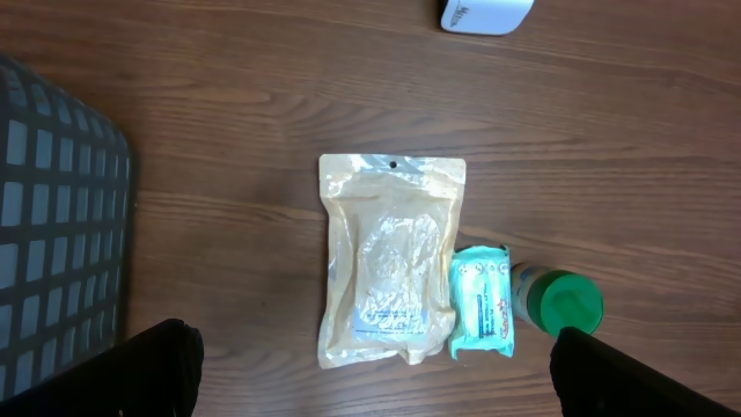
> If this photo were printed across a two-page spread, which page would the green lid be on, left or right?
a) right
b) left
a
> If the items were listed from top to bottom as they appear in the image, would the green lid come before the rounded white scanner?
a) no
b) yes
a
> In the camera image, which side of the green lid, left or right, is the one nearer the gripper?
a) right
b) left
b
